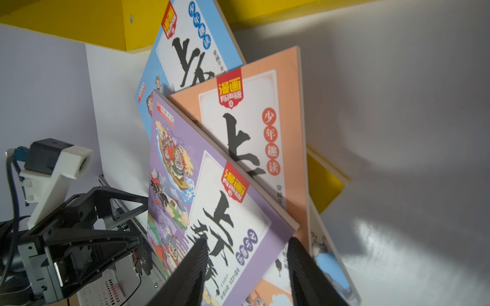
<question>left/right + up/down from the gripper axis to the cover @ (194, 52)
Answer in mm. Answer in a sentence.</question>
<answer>Go 41 mm to the left and 92 mm up.</answer>
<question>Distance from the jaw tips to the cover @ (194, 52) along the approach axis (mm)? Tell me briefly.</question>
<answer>The cover @ (194, 52): 90 mm.</answer>
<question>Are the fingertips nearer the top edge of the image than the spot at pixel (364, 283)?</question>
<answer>Yes.</answer>
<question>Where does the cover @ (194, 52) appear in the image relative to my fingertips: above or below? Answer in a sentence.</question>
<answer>In the image, the cover @ (194, 52) is above the fingertips.</answer>
